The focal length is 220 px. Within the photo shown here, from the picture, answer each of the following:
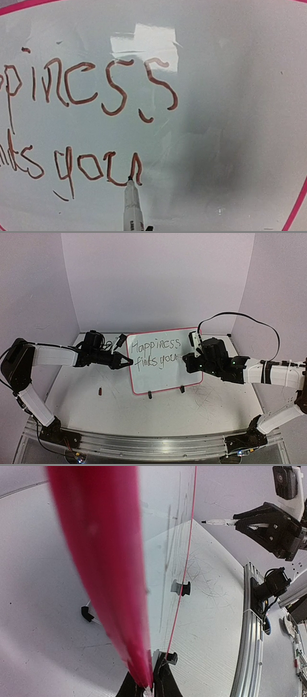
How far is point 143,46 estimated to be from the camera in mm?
133

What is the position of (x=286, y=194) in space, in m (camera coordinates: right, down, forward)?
(0.112, 0.062, 0.154)

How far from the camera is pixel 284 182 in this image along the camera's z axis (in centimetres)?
15.1

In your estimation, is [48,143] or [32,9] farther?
[48,143]

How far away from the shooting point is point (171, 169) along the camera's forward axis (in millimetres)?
160

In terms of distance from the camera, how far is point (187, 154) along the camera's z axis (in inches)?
6.07

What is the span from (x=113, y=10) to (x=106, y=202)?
0.151m

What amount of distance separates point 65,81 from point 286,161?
17.1 centimetres

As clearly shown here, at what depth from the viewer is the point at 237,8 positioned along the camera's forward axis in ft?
0.379

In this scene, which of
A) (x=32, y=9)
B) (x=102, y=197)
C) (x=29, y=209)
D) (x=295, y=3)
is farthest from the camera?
(x=29, y=209)

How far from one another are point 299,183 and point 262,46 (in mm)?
110

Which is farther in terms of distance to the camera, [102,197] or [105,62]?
[102,197]

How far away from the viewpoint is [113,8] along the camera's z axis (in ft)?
0.418

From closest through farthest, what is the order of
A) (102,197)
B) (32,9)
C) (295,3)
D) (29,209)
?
(295,3) < (32,9) < (102,197) < (29,209)

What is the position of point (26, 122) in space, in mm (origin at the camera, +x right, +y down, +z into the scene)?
(-106, 4, 166)

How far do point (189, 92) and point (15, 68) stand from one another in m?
0.134

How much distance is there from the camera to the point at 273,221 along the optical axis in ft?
0.543

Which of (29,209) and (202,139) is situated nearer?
(202,139)

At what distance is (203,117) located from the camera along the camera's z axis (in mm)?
143

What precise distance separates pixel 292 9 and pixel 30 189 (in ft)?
0.872

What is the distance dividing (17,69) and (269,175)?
21.2cm

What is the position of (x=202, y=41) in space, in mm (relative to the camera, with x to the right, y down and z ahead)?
(29, -44, 127)

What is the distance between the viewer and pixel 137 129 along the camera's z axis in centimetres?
15.3
